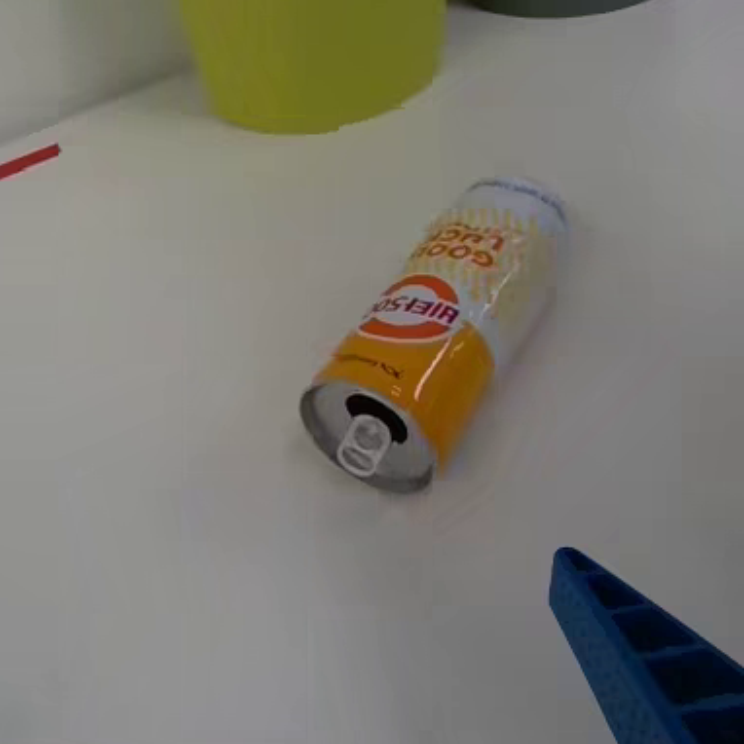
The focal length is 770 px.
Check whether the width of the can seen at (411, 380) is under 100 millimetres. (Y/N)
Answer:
Y
